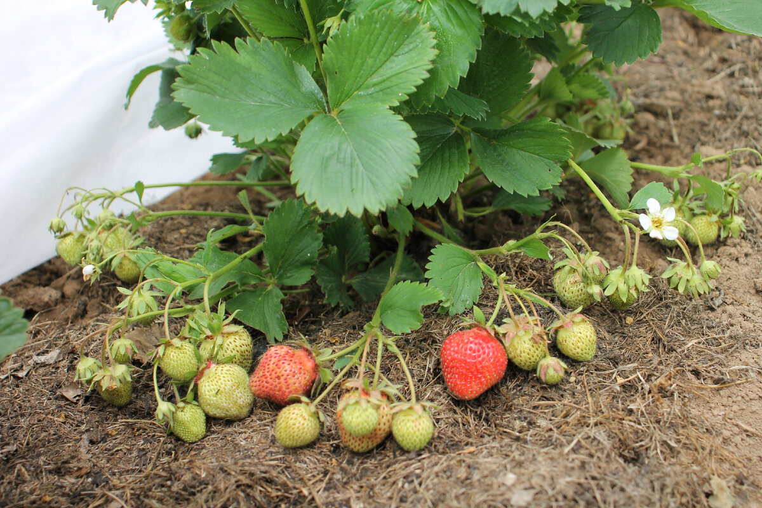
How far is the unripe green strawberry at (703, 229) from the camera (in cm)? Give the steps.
Edge pixels: (687, 230), (718, 230)
True size: about 1.9 cm
Apparent size = 718 - 687 = 31 px
Focal length: about 1110 px
Distance from the camera = focal length * true size / apparent size = 1110 * 1.9 / 31 = 68.0 cm
